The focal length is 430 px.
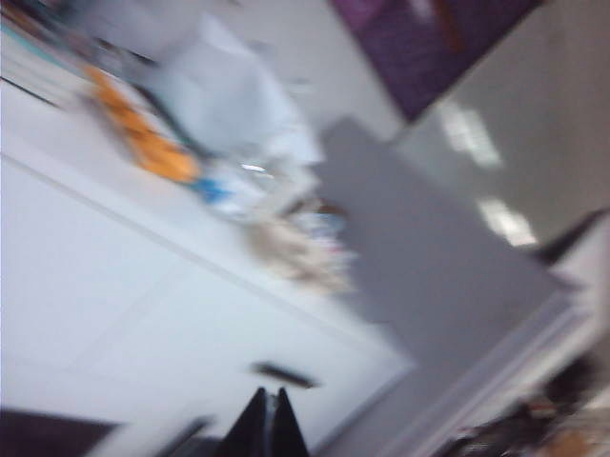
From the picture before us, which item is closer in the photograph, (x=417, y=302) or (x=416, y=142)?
(x=417, y=302)

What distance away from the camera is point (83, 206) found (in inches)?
14.98

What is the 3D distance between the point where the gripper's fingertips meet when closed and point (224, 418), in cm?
66.1

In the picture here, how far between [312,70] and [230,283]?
868 mm

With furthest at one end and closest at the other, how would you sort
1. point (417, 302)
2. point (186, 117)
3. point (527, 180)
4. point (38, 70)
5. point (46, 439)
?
point (527, 180) > point (417, 302) > point (186, 117) > point (46, 439) > point (38, 70)

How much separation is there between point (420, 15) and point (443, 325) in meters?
0.920

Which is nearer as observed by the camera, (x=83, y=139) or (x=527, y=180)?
(x=83, y=139)

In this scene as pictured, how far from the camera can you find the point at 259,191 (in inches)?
22.54

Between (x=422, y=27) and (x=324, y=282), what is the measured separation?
1.002 meters

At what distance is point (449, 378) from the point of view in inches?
33.57

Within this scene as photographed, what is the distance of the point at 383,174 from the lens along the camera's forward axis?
1.097m

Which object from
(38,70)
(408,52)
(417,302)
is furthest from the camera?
(408,52)

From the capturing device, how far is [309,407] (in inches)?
31.35

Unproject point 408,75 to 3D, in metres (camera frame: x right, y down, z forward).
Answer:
(0.303, -0.490, 1.380)

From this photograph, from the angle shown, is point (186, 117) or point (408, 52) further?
point (408, 52)

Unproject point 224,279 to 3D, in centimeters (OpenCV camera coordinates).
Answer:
(-10.4, 5.9, 50.8)

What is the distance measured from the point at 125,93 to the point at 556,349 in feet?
2.796

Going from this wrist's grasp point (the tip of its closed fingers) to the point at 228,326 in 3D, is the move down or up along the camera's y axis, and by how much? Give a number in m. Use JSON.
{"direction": "down", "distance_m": 0.087}

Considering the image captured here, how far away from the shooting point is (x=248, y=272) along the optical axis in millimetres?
521

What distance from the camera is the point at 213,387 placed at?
2.058 feet

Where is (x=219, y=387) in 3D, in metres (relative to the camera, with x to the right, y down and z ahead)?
(-0.136, 0.230, 0.632)

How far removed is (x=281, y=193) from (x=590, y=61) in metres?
1.653

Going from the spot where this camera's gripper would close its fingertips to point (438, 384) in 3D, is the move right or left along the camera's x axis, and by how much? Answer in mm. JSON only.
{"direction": "right", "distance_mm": 258}

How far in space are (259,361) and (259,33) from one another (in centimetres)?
82.3

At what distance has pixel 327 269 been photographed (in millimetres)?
652

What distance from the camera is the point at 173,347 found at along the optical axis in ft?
1.767

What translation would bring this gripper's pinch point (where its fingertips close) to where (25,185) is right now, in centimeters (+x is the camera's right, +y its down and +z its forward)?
(-22.2, -7.4, 25.4)
